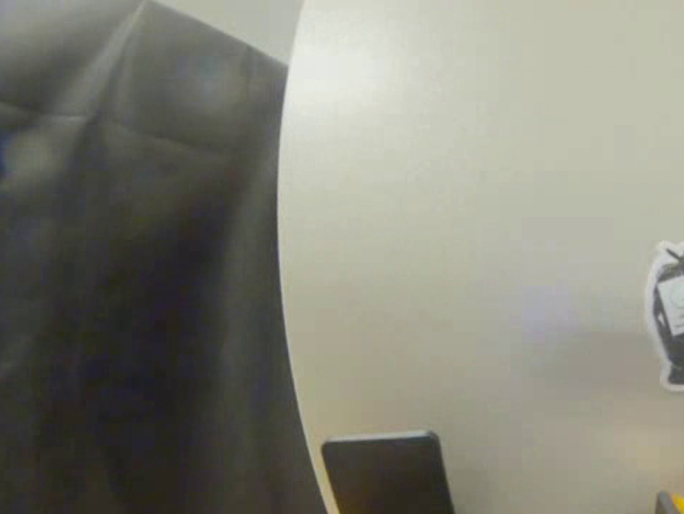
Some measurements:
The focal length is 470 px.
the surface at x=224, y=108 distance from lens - 91.1 centimetres
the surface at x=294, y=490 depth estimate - 80.4 centimetres
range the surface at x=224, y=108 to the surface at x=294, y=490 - 84.1 centimetres
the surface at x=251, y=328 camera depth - 87.1 centimetres
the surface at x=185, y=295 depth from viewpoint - 78.9 centimetres
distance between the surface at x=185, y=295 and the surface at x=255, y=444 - 31.9 centimetres
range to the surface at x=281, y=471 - 80.7 centimetres
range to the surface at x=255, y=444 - 79.9 centimetres
